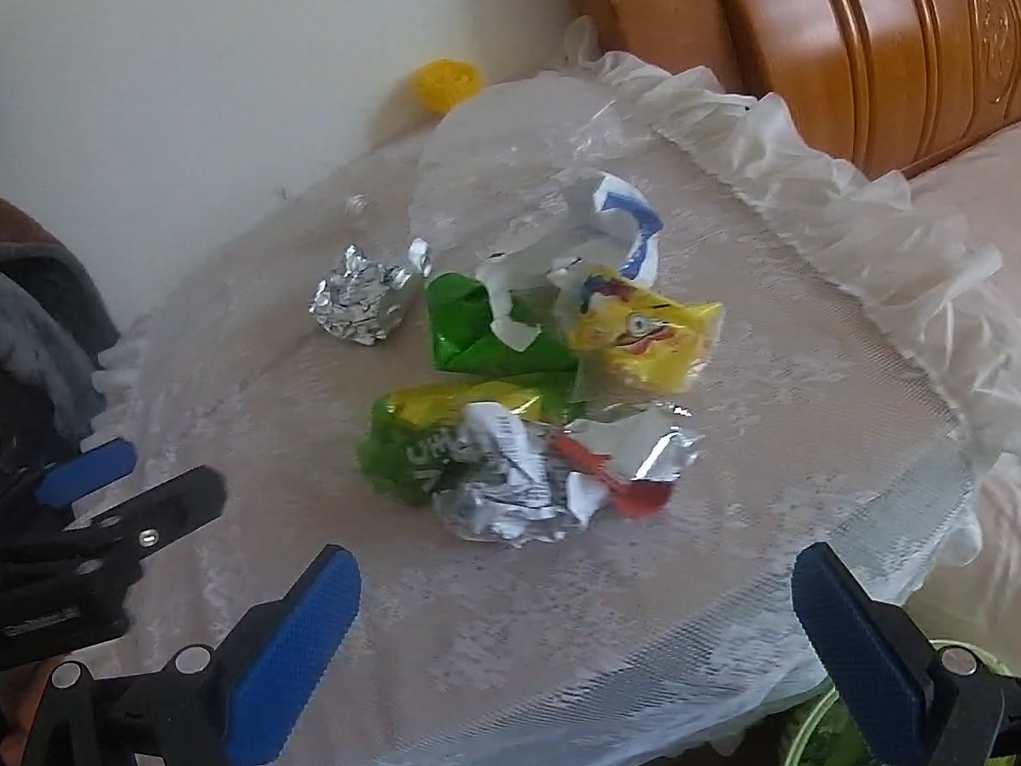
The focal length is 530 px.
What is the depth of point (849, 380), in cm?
23.5
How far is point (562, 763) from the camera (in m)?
0.241
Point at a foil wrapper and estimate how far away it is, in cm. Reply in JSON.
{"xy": [364, 296], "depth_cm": 35.7}
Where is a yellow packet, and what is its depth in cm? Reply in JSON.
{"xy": [653, 343], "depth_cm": 24.4}
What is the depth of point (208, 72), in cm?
38.3
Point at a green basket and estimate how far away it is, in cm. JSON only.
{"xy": [820, 747], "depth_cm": 48.6}
